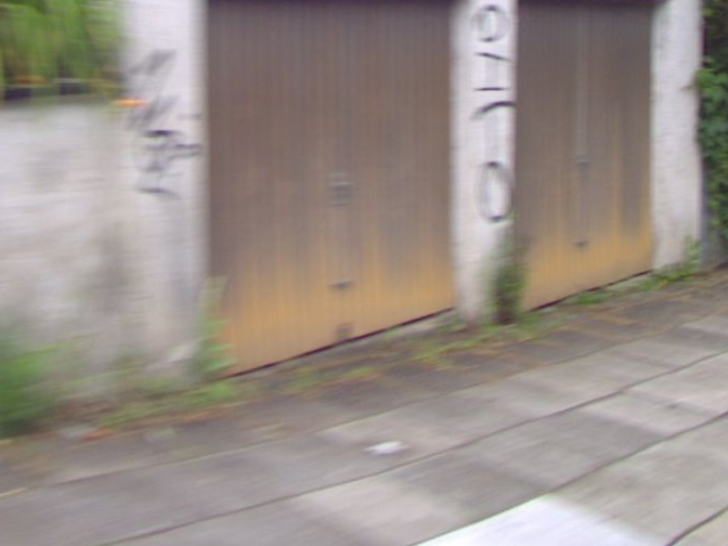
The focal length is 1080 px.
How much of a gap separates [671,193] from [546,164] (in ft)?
5.96

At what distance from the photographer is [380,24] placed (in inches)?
245

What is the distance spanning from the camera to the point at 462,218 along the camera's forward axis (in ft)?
23.4

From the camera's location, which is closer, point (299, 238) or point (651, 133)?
point (299, 238)

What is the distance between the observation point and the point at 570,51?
789 centimetres

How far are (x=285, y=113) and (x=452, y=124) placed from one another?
152cm

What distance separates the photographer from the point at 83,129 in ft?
15.4

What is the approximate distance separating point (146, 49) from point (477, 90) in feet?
8.88

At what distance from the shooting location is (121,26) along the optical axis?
15.7 feet

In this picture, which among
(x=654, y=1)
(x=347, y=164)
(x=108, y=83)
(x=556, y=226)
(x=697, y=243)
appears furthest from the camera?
(x=697, y=243)

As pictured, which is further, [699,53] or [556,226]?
[699,53]

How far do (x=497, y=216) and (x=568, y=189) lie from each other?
3.49 feet

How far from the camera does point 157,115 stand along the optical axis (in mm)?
4873

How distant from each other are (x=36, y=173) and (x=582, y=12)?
15.7 feet

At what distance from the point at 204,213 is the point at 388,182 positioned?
151 cm

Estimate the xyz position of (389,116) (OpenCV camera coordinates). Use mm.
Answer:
(151, -893, 6427)

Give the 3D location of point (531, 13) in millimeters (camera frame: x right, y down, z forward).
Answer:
(1143, -1711, 7413)

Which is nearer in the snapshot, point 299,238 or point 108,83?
point 108,83

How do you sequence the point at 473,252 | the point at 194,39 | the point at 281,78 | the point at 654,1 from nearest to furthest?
the point at 194,39 → the point at 281,78 → the point at 473,252 → the point at 654,1

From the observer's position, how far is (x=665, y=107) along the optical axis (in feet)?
29.6

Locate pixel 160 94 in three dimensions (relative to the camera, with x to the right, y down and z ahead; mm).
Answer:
(-950, -796, 4942)

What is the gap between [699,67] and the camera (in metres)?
9.17

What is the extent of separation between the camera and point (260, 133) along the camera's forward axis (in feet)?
18.5
